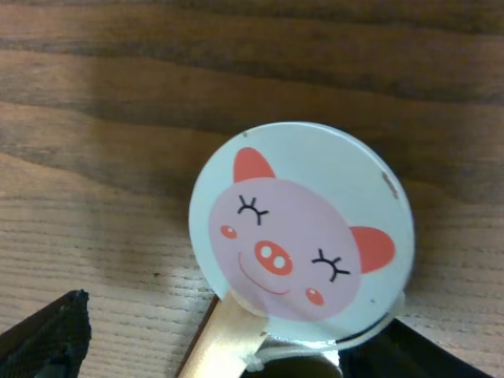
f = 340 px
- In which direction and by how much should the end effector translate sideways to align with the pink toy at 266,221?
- 1.3 centimeters right
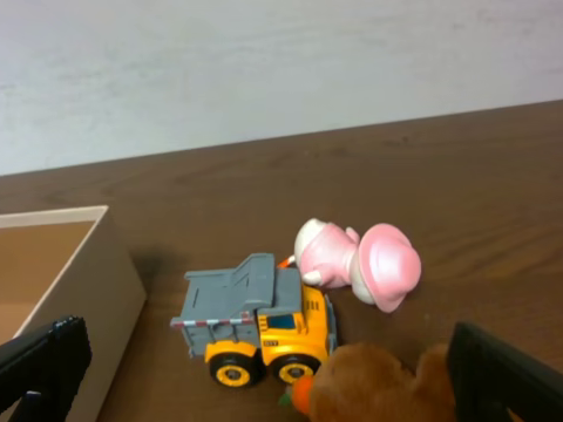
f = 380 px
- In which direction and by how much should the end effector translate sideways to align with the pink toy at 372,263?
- 7.8 centimeters right
